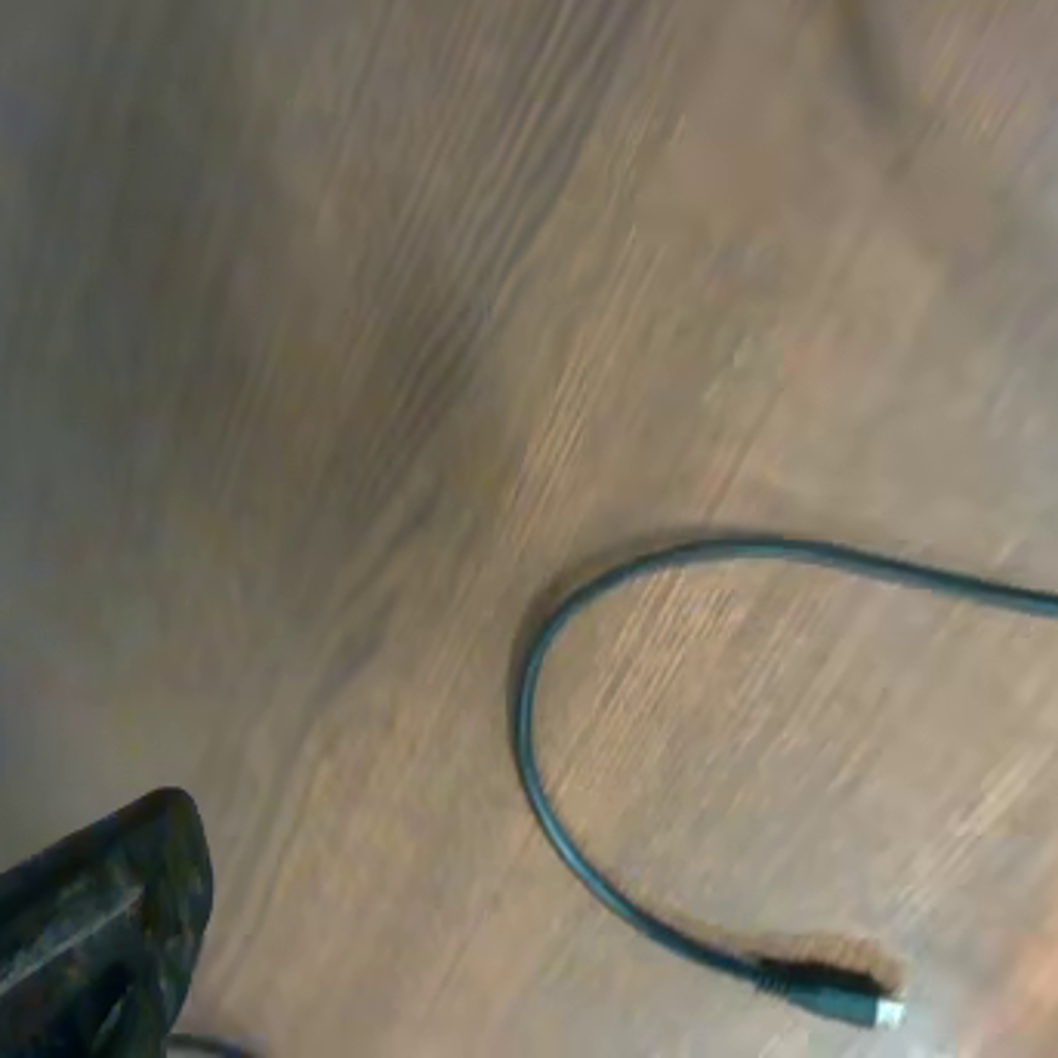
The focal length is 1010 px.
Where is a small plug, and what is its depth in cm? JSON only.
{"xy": [818, 985], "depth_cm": 31.6}
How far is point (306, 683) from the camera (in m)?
0.339
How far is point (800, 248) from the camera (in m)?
0.260
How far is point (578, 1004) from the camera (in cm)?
34.4
